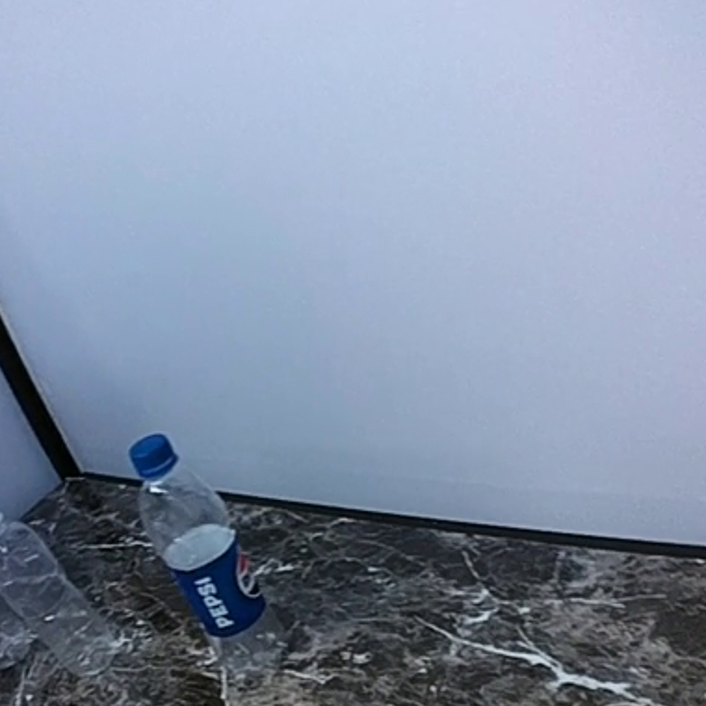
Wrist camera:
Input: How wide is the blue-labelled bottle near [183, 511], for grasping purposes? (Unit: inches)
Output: 2.2 in
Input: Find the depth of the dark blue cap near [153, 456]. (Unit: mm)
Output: 435 mm
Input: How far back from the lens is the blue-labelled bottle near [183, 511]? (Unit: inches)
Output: 17.7 in
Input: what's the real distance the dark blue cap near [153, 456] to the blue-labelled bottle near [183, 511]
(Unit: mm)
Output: 46 mm
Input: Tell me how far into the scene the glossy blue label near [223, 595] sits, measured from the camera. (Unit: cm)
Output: 47.9 cm
